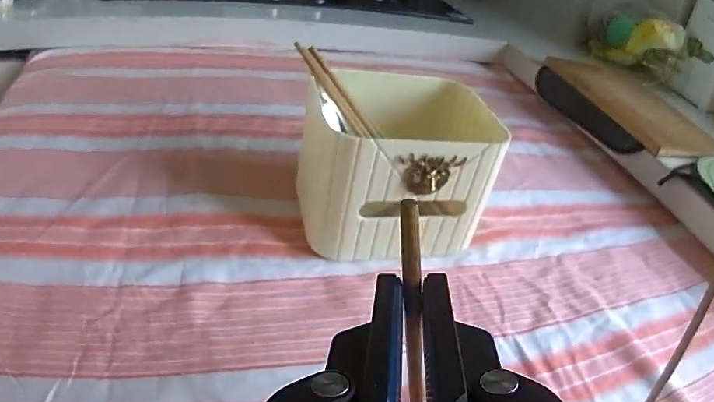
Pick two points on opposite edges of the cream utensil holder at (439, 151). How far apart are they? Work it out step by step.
True size ≈ 17.7 cm
Edges: (394, 258), (410, 75)
Apparent size = √((410 - 394)² + (258 - 75)²) = 184 px
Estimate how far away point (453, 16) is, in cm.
97.3
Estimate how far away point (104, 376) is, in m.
0.247
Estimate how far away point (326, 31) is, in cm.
77.1
